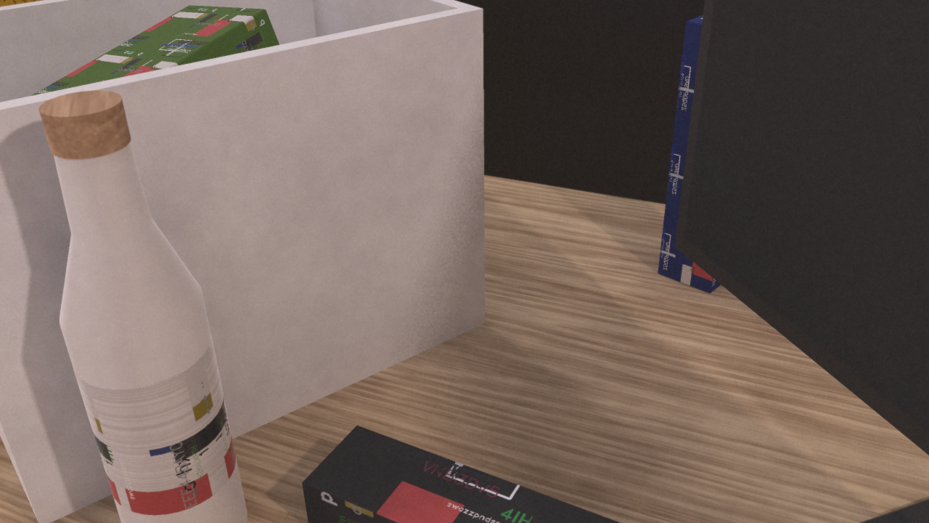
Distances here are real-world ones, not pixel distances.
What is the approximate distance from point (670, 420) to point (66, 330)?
1.099 ft

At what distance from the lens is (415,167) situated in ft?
1.661

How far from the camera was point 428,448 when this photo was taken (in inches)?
19.34

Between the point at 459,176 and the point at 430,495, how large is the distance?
205 mm

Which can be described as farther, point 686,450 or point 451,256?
point 451,256

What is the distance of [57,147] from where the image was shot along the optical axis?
32.3 cm

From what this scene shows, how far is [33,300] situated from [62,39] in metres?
0.217

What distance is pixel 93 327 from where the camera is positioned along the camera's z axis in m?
0.348

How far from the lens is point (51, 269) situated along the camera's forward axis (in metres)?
0.395

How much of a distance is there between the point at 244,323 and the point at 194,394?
9.9 cm

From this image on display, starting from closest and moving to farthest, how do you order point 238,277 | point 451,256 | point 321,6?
point 238,277 → point 451,256 → point 321,6

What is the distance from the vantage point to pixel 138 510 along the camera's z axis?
39.8cm

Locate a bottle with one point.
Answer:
(138, 330)

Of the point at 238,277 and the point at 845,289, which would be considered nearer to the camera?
the point at 845,289

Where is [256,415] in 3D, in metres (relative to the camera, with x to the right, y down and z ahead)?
(-0.124, 0.092, 0.506)

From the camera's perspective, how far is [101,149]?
0.324m

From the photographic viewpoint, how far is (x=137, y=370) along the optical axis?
0.357m

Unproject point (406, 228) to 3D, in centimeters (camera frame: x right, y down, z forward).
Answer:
(-3.5, -2.0, 52.1)
